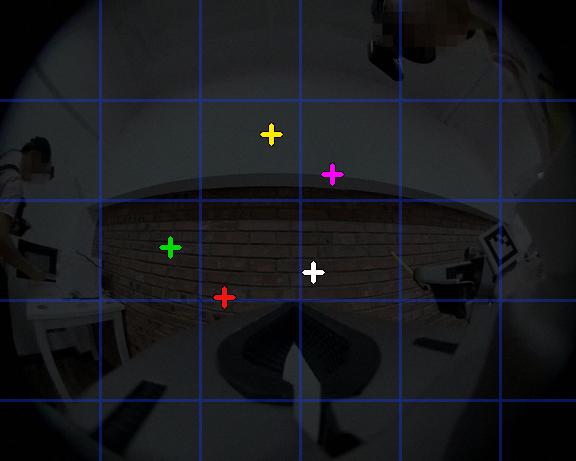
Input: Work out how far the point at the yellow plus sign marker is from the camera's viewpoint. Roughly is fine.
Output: About 557 mm
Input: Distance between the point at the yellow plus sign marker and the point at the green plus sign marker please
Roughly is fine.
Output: About 744 mm
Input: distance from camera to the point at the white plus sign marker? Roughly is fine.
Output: About 547 mm
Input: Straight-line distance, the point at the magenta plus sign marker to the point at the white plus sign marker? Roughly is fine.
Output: About 409 mm
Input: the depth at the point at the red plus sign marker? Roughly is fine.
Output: About 508 mm
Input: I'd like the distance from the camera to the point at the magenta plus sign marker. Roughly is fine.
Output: About 506 mm
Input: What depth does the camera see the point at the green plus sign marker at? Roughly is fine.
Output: About 553 mm
